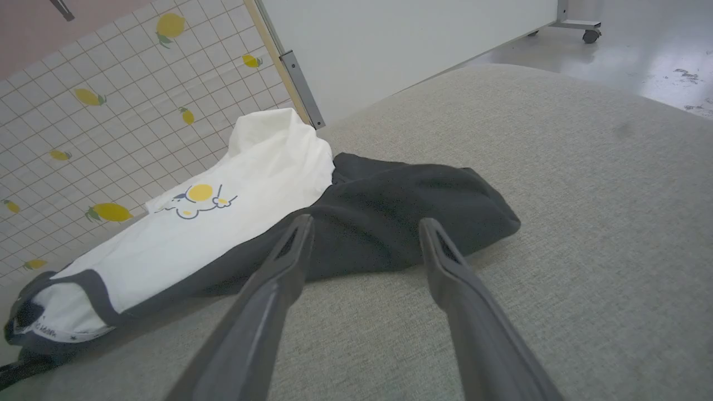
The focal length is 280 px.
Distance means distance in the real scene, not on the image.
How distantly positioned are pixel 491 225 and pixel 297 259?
0.13m

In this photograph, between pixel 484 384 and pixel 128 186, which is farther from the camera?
pixel 128 186

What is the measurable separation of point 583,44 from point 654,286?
55.59 inches

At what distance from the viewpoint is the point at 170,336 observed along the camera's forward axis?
0.647 feet

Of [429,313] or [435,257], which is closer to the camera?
[435,257]

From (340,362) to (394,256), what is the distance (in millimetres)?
73

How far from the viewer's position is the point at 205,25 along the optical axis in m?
0.68

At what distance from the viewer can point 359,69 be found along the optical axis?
103.4 cm

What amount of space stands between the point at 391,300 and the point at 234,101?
804 mm

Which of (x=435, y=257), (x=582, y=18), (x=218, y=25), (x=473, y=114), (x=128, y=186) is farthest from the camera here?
(x=582, y=18)

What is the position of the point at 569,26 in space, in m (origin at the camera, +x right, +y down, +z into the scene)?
(0.911, -0.741, 1.128)

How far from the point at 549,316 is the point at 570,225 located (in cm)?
7.0

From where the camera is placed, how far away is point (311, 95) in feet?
3.34

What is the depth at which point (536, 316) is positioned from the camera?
0.15m

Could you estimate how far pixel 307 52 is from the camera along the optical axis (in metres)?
0.95

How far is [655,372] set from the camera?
0.12m

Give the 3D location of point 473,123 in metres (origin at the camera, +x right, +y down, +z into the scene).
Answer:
(0.128, -0.083, 0.299)

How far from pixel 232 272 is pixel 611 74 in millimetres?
1298

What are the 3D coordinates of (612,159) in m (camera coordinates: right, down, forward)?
(0.206, -0.032, 0.214)

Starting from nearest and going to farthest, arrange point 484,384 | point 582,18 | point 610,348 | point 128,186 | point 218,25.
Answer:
point 484,384
point 610,348
point 218,25
point 128,186
point 582,18

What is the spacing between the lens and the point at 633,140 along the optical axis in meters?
0.22

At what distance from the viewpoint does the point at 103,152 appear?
0.76 m

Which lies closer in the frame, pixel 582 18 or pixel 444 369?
pixel 444 369
